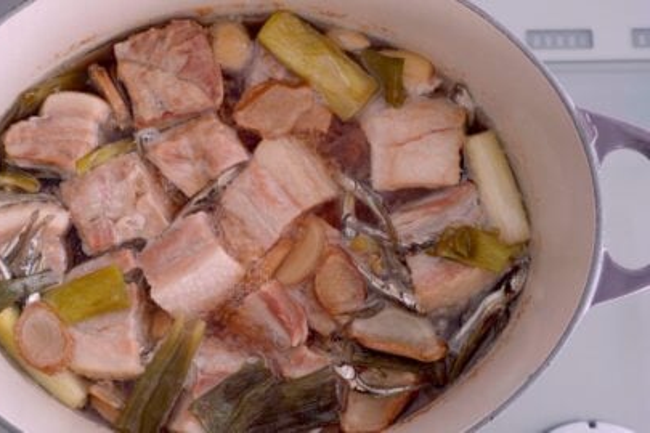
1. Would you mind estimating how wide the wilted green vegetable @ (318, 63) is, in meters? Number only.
0.017
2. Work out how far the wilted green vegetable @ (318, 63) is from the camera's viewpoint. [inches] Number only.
25.2
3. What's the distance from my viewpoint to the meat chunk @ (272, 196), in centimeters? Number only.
62.6
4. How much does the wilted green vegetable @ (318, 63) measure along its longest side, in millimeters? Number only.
48
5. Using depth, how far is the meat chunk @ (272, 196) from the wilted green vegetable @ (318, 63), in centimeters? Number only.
5.5
